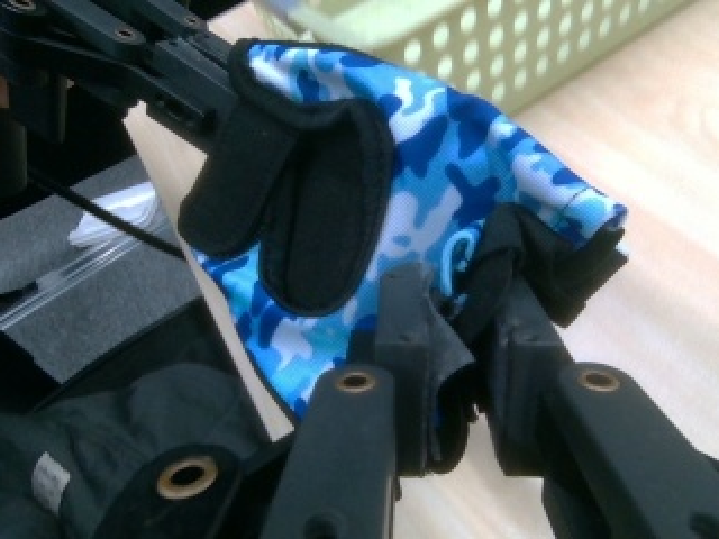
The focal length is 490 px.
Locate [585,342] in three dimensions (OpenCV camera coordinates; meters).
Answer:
(0.088, 0.028, 0.183)

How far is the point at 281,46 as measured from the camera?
0.119m

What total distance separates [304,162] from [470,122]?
44 mm

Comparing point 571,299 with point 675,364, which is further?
point 675,364

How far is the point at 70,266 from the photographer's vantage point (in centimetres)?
130.1

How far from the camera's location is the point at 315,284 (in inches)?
4.58

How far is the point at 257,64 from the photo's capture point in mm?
119

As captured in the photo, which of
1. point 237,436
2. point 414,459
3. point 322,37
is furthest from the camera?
point 237,436

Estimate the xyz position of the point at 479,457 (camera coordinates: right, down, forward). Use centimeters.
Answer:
(4.3, 6.7, 17.1)

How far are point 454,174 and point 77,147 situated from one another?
139.5 cm

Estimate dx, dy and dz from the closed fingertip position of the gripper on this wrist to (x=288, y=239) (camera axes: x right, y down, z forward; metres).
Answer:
(-0.036, -0.014, 0.011)

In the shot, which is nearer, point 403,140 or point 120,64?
point 403,140

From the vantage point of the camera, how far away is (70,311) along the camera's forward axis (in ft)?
3.970

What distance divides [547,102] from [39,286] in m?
1.373

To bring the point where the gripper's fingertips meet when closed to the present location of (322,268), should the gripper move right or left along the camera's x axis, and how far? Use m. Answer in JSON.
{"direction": "left", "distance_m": 0.027}

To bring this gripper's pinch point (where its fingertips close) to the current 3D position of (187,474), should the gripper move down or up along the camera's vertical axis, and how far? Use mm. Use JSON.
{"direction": "down", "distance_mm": 18}

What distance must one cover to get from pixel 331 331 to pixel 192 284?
1102mm

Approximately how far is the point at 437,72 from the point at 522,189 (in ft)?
0.500

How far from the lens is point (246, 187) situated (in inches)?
4.87

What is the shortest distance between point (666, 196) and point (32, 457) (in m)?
0.387

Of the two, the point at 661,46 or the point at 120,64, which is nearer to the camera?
the point at 120,64

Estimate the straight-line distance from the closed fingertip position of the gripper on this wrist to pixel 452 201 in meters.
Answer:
0.026

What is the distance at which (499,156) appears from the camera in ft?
0.282

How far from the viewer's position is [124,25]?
5.66 inches

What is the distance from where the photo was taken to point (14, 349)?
1.557 feet

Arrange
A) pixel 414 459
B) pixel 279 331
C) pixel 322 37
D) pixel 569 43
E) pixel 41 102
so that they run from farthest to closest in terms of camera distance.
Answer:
pixel 569 43 > pixel 322 37 > pixel 41 102 > pixel 279 331 > pixel 414 459

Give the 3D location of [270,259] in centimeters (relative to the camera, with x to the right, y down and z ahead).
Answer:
(-2.2, -0.3, 12.4)
